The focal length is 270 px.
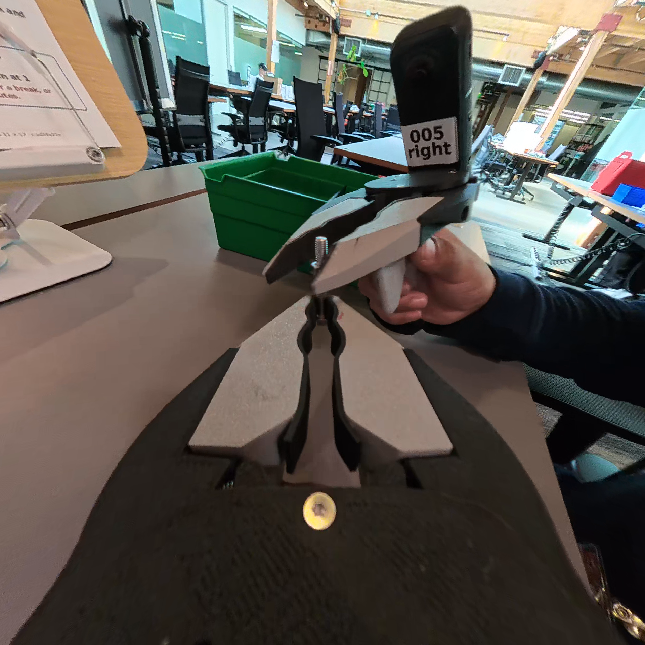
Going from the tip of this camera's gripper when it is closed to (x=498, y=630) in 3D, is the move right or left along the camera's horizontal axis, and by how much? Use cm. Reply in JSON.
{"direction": "right", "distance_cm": 2.5}

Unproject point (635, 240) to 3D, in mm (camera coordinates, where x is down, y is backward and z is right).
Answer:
(-500, -1647, 1902)

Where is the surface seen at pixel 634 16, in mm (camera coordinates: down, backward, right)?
(-4987, -4417, 5086)

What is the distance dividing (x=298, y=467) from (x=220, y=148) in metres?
4.92

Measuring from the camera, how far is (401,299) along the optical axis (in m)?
0.22

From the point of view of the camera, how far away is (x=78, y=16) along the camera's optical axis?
0.801 feet

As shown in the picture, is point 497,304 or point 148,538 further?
point 497,304

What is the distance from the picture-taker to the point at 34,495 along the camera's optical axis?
146mm

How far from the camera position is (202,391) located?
7.9 cm

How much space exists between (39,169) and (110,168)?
6.5cm

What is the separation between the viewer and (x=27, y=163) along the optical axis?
19.5 centimetres

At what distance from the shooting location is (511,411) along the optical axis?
0.25 m

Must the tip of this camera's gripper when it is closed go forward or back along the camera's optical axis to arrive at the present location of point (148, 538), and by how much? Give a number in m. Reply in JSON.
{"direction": "back", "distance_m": 0.106}

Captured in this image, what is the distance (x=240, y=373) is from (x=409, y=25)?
21.5 cm

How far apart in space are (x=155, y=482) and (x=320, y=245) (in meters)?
0.11

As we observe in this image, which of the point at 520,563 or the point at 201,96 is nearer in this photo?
the point at 520,563

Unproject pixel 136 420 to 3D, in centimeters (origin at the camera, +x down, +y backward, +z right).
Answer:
(6.7, -18.5, -12.8)

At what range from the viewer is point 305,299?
12.4 cm

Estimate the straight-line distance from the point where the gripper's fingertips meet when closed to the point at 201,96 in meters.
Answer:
3.32

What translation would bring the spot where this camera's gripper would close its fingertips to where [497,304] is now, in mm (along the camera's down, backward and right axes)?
(-3, -115, 173)

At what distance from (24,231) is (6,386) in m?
0.25

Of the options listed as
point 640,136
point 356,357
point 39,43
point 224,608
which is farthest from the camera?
point 640,136

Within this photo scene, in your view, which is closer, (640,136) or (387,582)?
(387,582)

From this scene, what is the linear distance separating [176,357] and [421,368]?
0.21 metres

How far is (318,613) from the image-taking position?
3.9 cm

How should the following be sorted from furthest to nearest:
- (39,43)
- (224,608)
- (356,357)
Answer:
1. (39,43)
2. (356,357)
3. (224,608)

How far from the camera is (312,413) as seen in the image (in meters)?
0.21
